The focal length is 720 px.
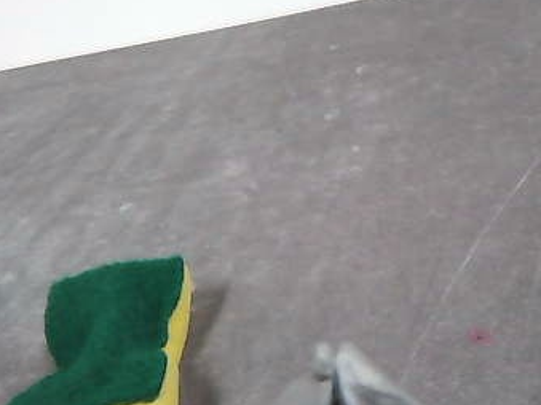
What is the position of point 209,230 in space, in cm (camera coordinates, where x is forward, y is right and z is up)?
(43.9, -3.6, -1.7)

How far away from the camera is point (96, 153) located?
23.21 inches

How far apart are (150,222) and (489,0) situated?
1.289 ft

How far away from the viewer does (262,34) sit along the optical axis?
0.751m

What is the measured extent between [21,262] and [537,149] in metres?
0.325

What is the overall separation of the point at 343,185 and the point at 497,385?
0.191 m

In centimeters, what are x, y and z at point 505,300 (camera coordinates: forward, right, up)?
(31.3, 10.5, -4.4)

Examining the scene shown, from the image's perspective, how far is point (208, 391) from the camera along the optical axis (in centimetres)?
31.9

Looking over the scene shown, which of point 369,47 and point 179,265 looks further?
point 369,47

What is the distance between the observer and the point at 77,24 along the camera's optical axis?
0.841 metres

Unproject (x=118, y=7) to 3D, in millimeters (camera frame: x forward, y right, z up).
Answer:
(822, -165, 215)

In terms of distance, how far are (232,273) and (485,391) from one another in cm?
16.2

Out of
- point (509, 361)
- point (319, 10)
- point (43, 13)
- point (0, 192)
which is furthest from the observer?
point (43, 13)

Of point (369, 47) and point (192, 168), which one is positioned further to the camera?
point (369, 47)

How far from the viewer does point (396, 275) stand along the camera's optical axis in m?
0.351

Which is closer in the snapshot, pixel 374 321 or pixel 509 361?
pixel 509 361

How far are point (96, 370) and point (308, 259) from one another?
13.2cm

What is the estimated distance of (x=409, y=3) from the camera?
712mm

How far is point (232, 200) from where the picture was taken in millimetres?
464

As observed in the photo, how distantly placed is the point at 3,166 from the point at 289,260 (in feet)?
1.077

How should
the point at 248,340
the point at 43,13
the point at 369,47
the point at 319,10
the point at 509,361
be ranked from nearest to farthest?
the point at 509,361 → the point at 248,340 → the point at 369,47 → the point at 319,10 → the point at 43,13

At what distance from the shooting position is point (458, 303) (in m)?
0.320

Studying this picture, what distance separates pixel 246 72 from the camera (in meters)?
0.665
